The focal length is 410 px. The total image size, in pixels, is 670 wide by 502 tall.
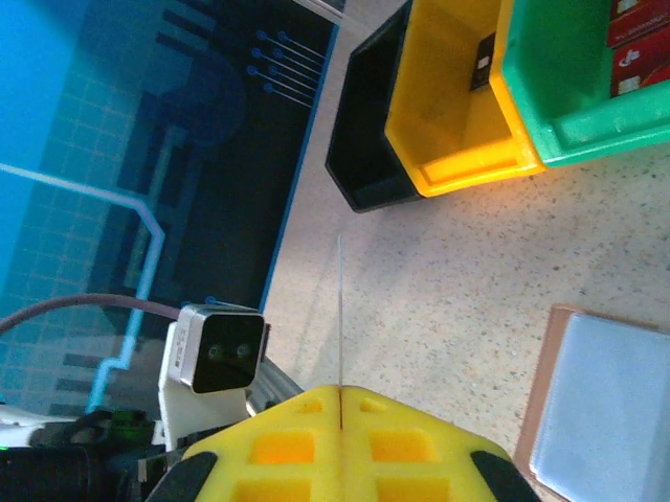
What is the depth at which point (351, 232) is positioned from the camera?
528mm

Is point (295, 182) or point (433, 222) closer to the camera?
point (433, 222)

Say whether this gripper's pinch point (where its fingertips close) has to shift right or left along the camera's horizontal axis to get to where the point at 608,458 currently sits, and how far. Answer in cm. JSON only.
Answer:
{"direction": "right", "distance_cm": 13.3}

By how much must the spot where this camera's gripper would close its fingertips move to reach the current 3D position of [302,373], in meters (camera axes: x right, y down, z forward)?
(-0.048, 0.126, 0.460)

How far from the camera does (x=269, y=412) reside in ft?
0.25

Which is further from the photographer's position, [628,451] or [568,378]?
[568,378]

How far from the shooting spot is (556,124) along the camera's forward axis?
9.20 inches

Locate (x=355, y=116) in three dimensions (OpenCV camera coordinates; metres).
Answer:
(0.021, -0.156, 0.460)

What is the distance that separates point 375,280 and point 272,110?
1.680 ft

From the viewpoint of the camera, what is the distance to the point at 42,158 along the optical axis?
0.65m

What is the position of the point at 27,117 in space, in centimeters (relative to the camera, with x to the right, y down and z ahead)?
(-48.7, -21.7, 63.9)

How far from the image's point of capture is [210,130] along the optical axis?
0.77m

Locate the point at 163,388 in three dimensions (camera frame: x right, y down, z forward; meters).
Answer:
(-0.088, 0.068, 0.208)

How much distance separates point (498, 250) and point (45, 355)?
0.71 meters

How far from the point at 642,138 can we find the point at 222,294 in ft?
2.33

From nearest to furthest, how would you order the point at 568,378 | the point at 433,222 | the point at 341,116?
the point at 568,378, the point at 433,222, the point at 341,116

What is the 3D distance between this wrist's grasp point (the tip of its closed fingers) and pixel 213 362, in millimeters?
130

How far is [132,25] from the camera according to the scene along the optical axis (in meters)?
0.70

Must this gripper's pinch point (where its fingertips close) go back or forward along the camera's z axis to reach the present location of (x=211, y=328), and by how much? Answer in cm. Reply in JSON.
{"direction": "forward", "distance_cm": 11.2}

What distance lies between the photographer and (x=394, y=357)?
38.7 cm

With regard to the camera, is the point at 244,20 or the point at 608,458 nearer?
the point at 608,458

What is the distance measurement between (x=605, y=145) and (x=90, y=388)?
2.597 ft

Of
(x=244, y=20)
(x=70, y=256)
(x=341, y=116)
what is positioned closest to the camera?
(x=341, y=116)

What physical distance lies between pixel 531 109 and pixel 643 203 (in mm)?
81

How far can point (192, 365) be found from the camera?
0.20 metres

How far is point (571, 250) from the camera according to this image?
0.26 m

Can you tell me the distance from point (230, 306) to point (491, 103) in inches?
10.85
